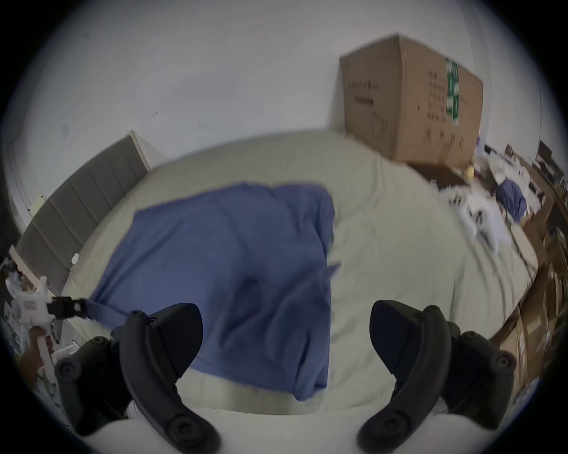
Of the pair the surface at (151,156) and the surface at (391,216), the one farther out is the surface at (151,156).
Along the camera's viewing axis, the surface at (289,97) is 82.5cm out.
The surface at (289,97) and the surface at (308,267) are 102.1cm apart.
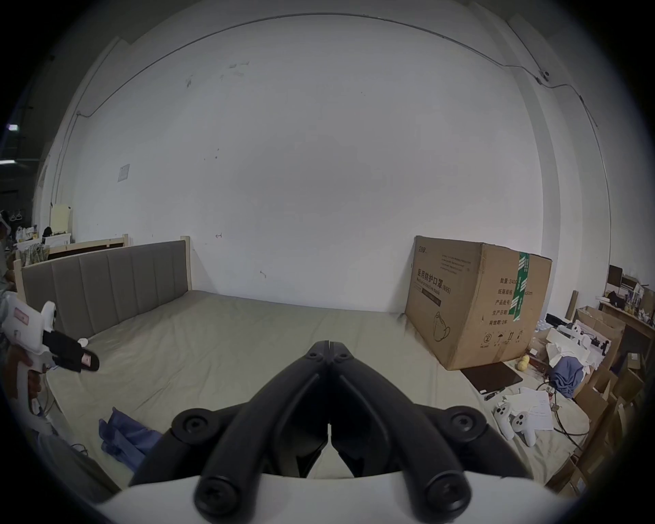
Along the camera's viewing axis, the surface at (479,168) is 98.6cm out.
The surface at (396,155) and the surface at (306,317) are 109.8cm apart.
